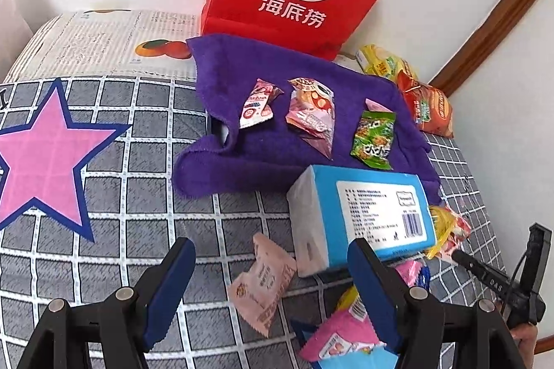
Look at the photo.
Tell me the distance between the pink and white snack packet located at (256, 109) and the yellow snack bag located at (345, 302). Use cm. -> Approximately 19.2 cm.
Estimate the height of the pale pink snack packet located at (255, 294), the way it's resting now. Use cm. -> Its top is 2.9 cm up.
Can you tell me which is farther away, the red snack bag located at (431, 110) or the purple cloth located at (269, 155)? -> My answer is the red snack bag.
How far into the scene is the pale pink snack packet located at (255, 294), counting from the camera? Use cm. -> Depth: 17.5 cm.
